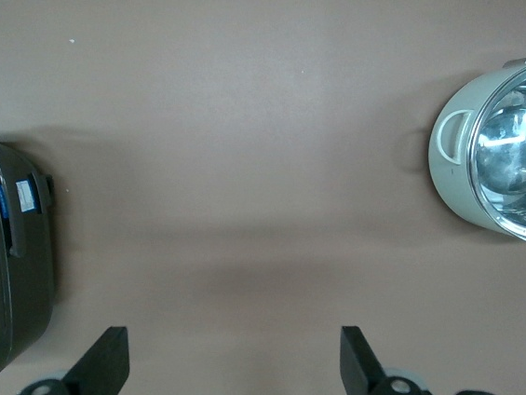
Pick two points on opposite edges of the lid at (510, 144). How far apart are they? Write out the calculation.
Physical span ≈ 19.7 cm
Edges: (510, 77), (510, 232)
Span in the image = 232 - 77 = 155 px
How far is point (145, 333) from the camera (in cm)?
64.7
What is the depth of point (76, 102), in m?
0.59
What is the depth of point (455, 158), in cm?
47.5
